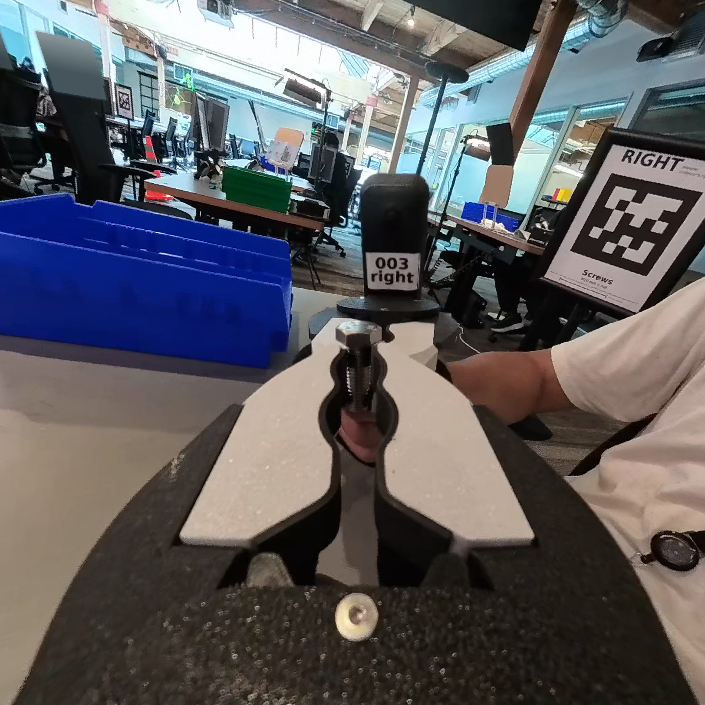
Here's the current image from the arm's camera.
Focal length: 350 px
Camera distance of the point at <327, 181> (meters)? 3.58
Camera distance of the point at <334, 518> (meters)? 0.07
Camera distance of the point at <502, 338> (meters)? 3.04
